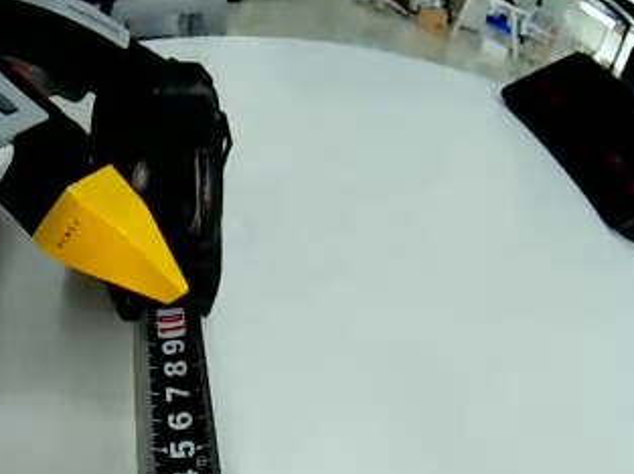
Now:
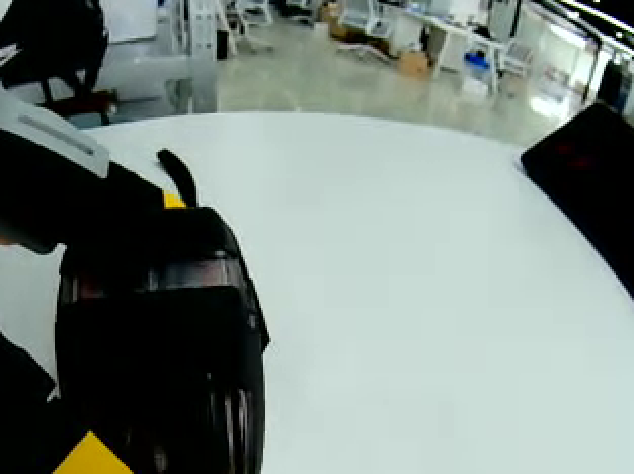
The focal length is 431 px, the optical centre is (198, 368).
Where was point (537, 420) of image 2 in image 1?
[490, 278]
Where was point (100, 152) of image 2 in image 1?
[127, 37]
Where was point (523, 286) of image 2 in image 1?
[488, 185]
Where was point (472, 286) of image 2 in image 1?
[438, 176]
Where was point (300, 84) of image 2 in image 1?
[315, 29]
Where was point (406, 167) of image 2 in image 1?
[392, 88]
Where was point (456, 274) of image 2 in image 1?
[424, 166]
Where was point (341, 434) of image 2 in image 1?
[310, 258]
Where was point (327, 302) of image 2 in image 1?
[305, 172]
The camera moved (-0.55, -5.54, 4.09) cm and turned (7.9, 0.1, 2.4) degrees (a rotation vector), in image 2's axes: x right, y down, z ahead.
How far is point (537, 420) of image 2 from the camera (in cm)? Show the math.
Match in image 1: (490, 278)
Lens distortion: too large to triangulate
Depth by eye ≈ 16.3 cm
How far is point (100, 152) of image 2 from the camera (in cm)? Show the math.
Match in image 1: (127, 37)
Lens distortion: too large to triangulate
Depth by eye ≈ 13.6 cm
